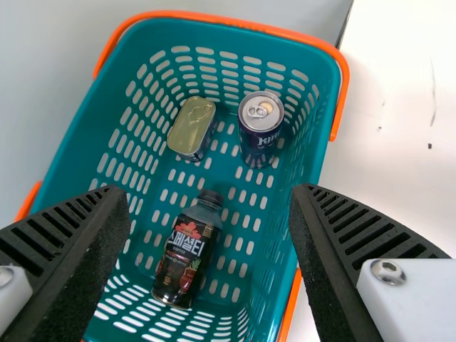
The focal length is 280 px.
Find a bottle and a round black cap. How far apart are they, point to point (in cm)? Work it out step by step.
Bottle: pixel (192, 240), depth ≈ 38.0 cm
Round black cap: pixel (211, 196), depth ≈ 41.0 cm
Difference across the image ≈ 6.2 cm
Depth difference = 41.0 - 38.0 = 3.0 cm
Distance = sqrt(difference across the image^2 + depth difference^2) = sqrt(6.2^2 + 3.0^2) = 6.9 cm
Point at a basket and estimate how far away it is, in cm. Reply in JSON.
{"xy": [173, 56], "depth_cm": 40.4}
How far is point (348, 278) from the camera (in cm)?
7.2
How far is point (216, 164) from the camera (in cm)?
48.3
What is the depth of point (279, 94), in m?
0.415
